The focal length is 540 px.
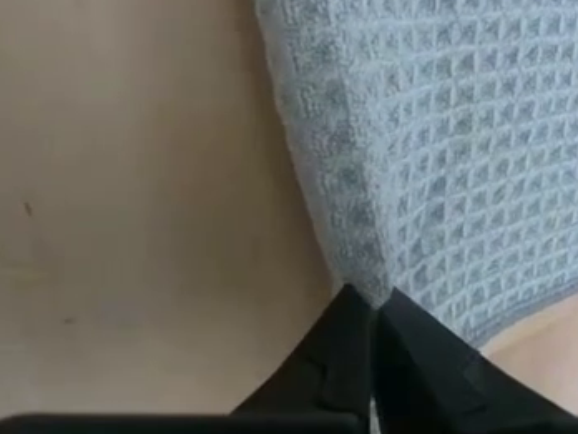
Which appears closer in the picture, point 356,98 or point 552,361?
point 356,98

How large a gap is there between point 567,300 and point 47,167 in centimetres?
16.1

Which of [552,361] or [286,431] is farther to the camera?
[552,361]

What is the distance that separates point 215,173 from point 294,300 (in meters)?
0.034

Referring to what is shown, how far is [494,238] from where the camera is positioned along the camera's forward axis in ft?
0.454

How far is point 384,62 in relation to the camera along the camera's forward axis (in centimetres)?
10.5

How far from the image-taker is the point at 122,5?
3.28 inches

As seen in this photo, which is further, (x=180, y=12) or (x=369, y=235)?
(x=369, y=235)

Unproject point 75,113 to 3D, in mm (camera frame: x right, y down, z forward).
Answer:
(-32, -16, 85)

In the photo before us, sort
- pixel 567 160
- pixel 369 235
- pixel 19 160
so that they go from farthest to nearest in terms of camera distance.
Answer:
pixel 567 160, pixel 369 235, pixel 19 160

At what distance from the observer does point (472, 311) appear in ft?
0.463

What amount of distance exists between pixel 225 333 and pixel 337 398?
0.166 ft

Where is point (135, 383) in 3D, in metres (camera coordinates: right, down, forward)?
(-0.028, 0.031, 0.103)

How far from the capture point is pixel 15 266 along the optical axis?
8.7cm

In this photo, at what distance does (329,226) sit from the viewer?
0.107m

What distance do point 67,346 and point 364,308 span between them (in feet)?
0.167

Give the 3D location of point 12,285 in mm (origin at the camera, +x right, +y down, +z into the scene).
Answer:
(-43, 11, 87)

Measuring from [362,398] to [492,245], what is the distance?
0.290 ft

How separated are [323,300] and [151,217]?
44 millimetres

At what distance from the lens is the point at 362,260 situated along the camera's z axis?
0.109 m

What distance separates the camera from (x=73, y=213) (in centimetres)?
8.9

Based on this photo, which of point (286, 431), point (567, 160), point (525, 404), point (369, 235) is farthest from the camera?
point (567, 160)

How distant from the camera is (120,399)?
0.102 m
